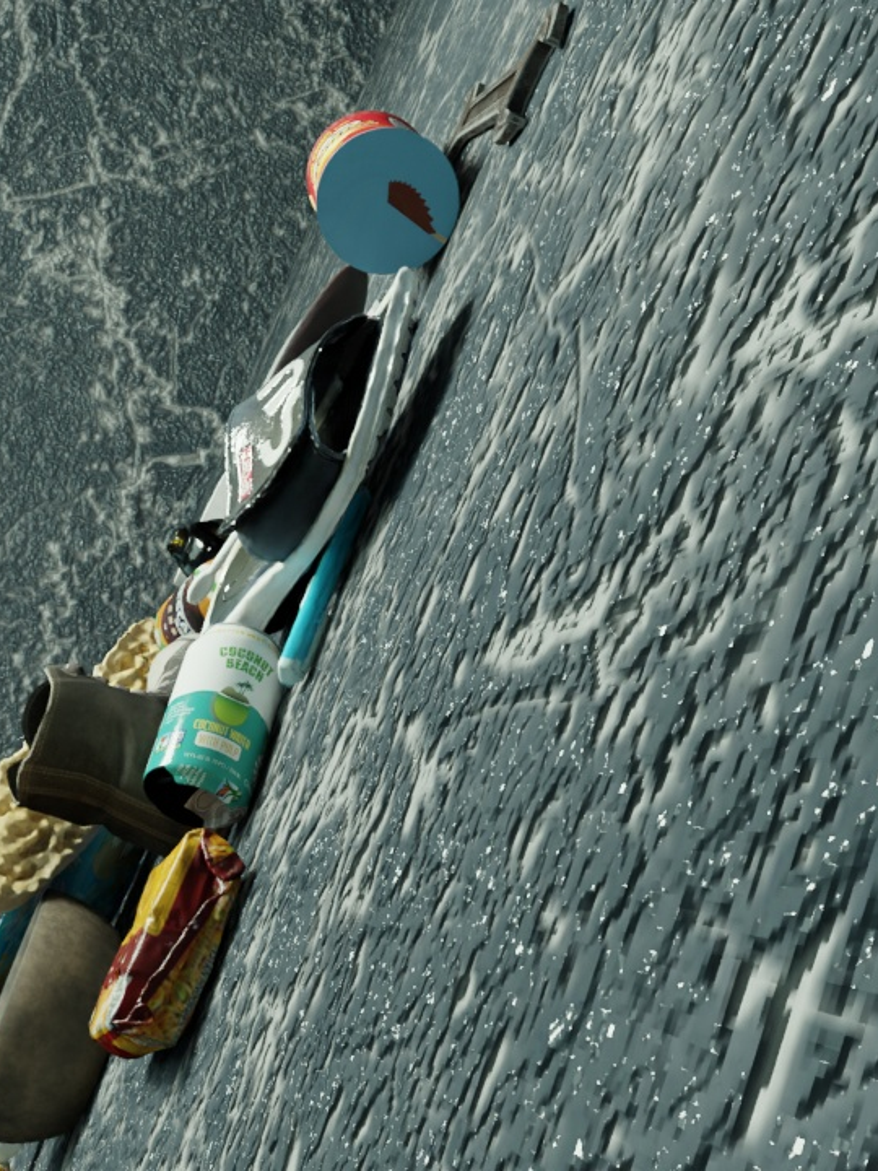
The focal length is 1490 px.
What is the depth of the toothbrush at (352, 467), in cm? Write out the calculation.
Edge pixels: (416, 272), (186, 604)
Actual span across the line of sight: about 23.9 cm
Span in the image = sqrt((416 - 186)^2 + (604 - 272)^2) = 404 px
Depth = focal length * actual span / span in the image = 1490 * 23.9 / 404 = 88.1 cm
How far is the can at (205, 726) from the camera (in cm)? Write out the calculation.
Edge pixels: (245, 626), (186, 824)
Actual span across the line of sight: about 10.7 cm
Span in the image = sqrt((245 - 186)^2 + (824 - 626)^2) = 207 px
Depth = focal length * actual span / span in the image = 1490 * 10.7 / 207 = 77.0 cm
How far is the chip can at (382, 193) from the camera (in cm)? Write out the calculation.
Edge pixels: (382, 111), (382, 274)
Actual span across the line of sight: about 10.3 cm
Span in the image = 274 - 111 = 163 px
Depth = focal length * actual span / span in the image = 1490 * 10.3 / 163 = 94.2 cm
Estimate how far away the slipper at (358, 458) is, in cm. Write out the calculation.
Edge pixels: (414, 269), (204, 632)
Actual span across the line of sight: about 21.5 cm
Span in the image = sqrt((414 - 204)^2 + (632 - 269)^2) = 419 px
Depth = focal length * actual span / span in the image = 1490 * 21.5 / 419 = 76.5 cm
